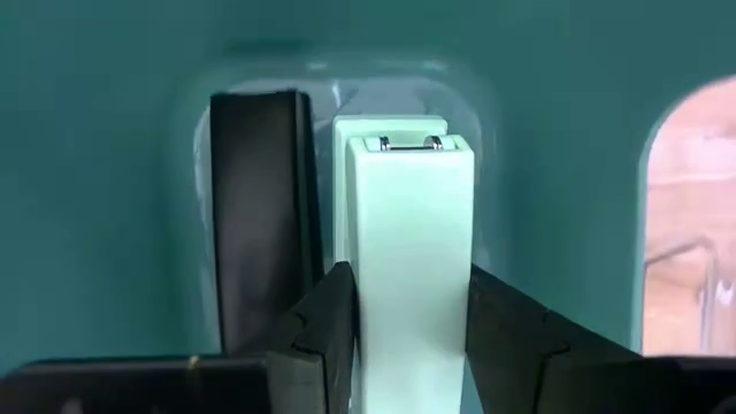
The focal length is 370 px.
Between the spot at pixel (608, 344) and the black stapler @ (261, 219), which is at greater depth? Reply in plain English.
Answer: Of the two, the spot at pixel (608, 344) and the black stapler @ (261, 219), the farther is the black stapler @ (261, 219).
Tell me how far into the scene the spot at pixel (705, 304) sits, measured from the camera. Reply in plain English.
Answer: Seen from the camera, the spot at pixel (705, 304) lies at a depth of 20.1cm.
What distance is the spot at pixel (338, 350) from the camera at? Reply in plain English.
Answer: The spot at pixel (338, 350) lies at roughly 7.2cm from the camera.
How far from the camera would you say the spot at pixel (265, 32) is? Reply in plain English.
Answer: The spot at pixel (265, 32) is at a depth of 14.5cm.
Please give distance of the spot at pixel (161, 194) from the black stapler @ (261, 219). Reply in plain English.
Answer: Going straight from the spot at pixel (161, 194) to the black stapler @ (261, 219) covers 6.0cm.
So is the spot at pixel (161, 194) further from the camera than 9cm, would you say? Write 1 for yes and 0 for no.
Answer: 1
